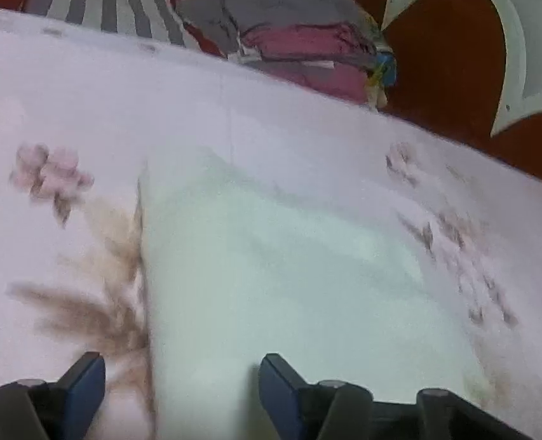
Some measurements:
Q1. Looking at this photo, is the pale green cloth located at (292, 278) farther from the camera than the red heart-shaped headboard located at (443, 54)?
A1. No

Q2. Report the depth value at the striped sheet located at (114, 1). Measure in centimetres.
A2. The depth is 138.0 centimetres.

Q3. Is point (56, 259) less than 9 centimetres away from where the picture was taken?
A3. No

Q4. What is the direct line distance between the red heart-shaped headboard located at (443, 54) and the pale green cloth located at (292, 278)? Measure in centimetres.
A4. The distance is about 145.6 centimetres.

